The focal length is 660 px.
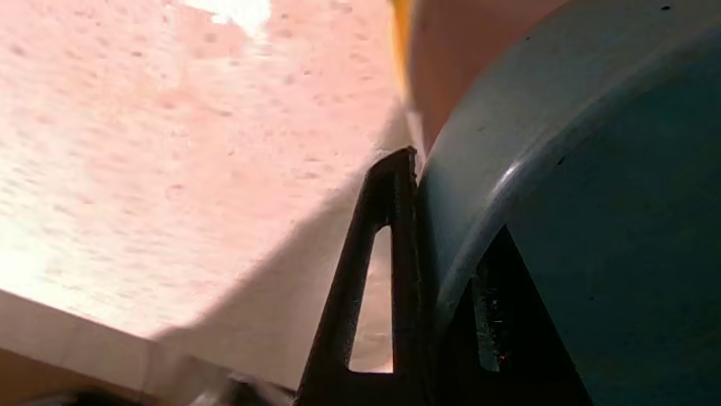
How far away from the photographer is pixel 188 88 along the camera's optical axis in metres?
0.218

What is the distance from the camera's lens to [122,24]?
203 mm

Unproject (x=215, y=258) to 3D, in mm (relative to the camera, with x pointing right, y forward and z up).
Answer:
(-60, 269, -23)

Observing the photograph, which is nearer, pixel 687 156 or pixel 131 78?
pixel 687 156

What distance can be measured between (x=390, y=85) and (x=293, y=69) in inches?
1.29

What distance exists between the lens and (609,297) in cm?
16.5

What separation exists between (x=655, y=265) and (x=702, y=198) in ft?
0.064

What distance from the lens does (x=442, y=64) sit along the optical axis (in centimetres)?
20.5

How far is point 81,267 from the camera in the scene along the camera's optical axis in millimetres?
270

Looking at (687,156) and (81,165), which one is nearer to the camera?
(687,156)

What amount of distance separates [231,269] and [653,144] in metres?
0.179

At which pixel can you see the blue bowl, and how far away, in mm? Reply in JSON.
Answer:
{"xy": [716, 288], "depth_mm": 162}

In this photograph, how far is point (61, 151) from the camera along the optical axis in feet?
0.763

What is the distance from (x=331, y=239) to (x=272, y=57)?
0.272 ft

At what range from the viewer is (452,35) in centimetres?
20.1

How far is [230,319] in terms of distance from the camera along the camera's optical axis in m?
0.294

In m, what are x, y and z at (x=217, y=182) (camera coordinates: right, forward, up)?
(-0.053, 0.244, 0.008)
